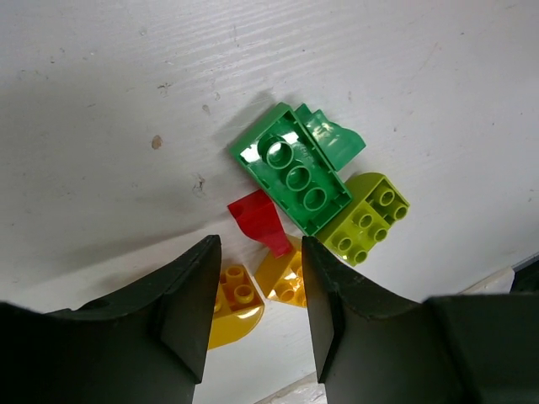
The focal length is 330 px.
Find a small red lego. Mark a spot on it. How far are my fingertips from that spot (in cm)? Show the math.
Where the fingertips would meet: pixel (258, 242), depth ≈ 14.9 cm
Small red lego: pixel (255, 215), depth ≈ 15.1 cm
Forward = object depth - fingertip depth = 15.1 - 14.9 = 0.2 cm
Right of the fingertips ≈ -0.2 cm
Down from the fingertips ≈ -1.2 cm
Straight-line distance = sqrt(forward^2 + right^2 + down^2) = sqrt(0.2^2 + (-0.2)^2 + (-1.2)^2) = 1.2 cm
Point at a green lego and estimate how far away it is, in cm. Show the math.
Location: (278, 151)
Edge pixels: (268, 194), (319, 148)
Size in pixels = sqrt((319 - 268)^2 + (194 - 148)^2) = 69 px
Physical size ≈ 3.1 cm
Distance from the camera = focal length * physical size / size in pixels = 330 * 3.1 / 69 = 14.8 cm
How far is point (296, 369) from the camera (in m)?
0.242
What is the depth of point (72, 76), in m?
0.113
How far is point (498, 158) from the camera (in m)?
0.223
